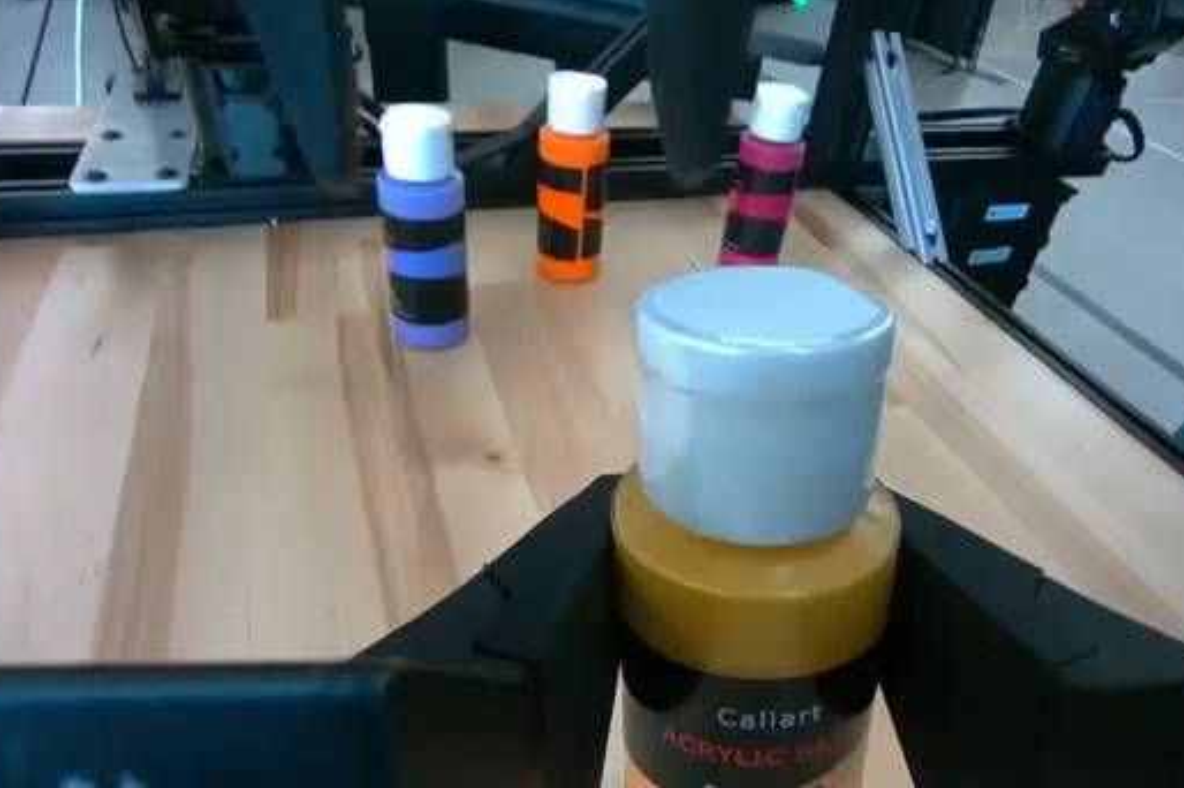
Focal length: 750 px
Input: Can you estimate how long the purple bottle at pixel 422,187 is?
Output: That's around 10.2 centimeters.
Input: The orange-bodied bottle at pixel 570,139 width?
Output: Probably around 3.0 centimeters.
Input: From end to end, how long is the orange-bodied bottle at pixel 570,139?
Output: Best guess, 10.0 centimeters.
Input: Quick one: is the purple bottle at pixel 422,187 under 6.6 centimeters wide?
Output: yep
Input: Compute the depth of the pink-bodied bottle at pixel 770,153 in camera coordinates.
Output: Looks like 37.5 centimeters.
